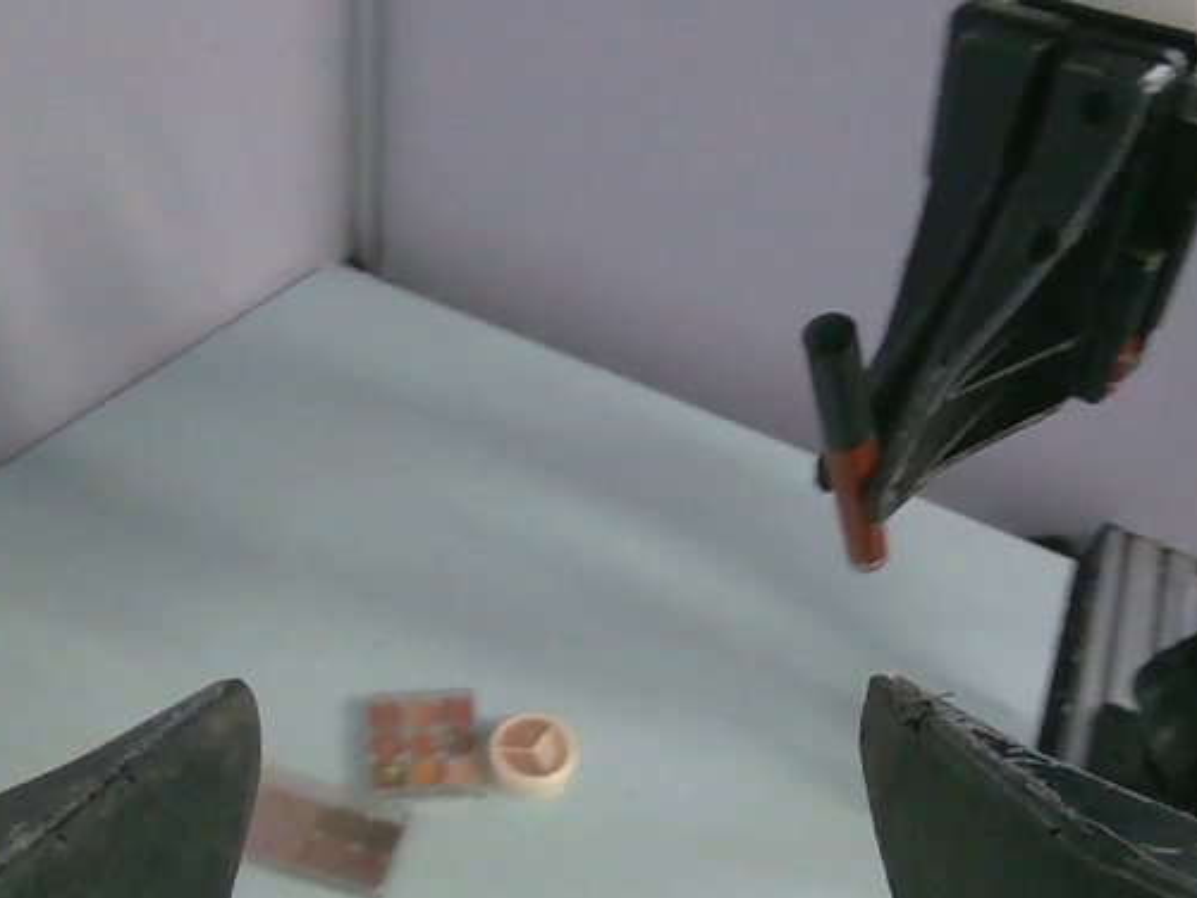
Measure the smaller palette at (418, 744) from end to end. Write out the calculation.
True span ≈ 6.1 cm
Edge pixels: (369, 748), (477, 741)
Apparent span = √((477 − 369)² + (748 − 741)²) = 108 px
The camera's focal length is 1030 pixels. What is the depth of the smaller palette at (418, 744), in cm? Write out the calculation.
Distance from the camera = focal length × true span ÷ apparent span = 1030 × 6.1 ÷ 108 = 58.2 cm
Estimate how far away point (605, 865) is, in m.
0.558
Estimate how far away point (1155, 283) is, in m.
0.284
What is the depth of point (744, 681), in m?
0.666
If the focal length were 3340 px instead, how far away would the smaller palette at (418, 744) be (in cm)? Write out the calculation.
Distance from the camera = focal length × true span ÷ apparent span = 3340 × 6.1 ÷ 108 = 188.6 cm
